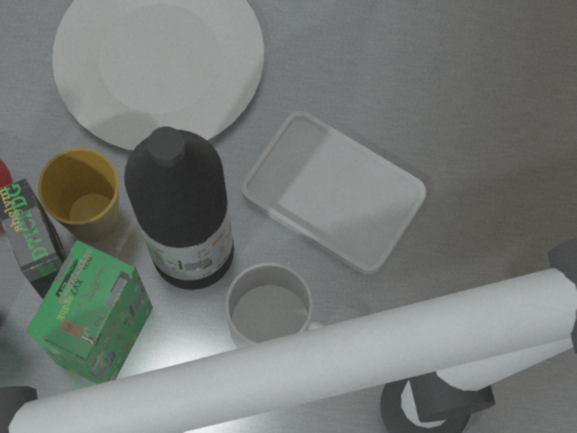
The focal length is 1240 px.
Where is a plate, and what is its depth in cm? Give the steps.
Location: (157, 65)
Edges: (54, 75), (261, 75)
Apparent size = 261 - 54 = 207 px
Physical size ≈ 22.7 cm
Depth = focal length · physical size / apparent size = 1240 · 22.7 / 207 = 136.0 cm
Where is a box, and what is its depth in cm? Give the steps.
Location: (31, 235)
Edges: (10, 184), (52, 282)
Apparent size = √((52 - 10)² + (282 - 184)²) = 107 px
Physical size ≈ 10.5 cm
Depth = focal length · physical size / apparent size = 1240 · 10.5 / 107 = 121.7 cm
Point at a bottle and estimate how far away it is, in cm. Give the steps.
Location: (181, 207)
Edges: (138, 222), (225, 193)
Apparent size = √((225 - 138)² + (222 - 193)²) = 92 px
Physical size ≈ 8.5 cm
Depth = focal length · physical size / apparent size = 1240 · 8.5 / 92 = 114.6 cm
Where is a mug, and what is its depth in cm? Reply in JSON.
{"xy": [268, 305], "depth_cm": 129.6}
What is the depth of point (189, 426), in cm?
93.8
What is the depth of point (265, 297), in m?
1.298
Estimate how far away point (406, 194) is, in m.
1.335
